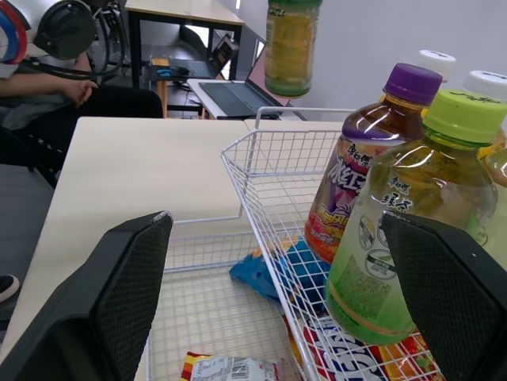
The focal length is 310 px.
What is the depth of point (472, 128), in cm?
14.3
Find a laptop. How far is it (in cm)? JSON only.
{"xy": [240, 99], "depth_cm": 131.8}
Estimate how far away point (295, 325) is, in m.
0.172
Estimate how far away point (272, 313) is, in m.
0.390
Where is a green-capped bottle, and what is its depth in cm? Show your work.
Location: (291, 29)
Opposite edges: (266, 45), (313, 49)
Size in the image = sqrt((313 - 266)^2 + (49 - 45)^2) = 47 px
True size ≈ 4.2 cm
Depth = focal length * true size / size in the image = 310 * 4.2 / 47 = 27.7 cm
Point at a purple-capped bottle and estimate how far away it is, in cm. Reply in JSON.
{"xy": [388, 123], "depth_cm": 21.8}
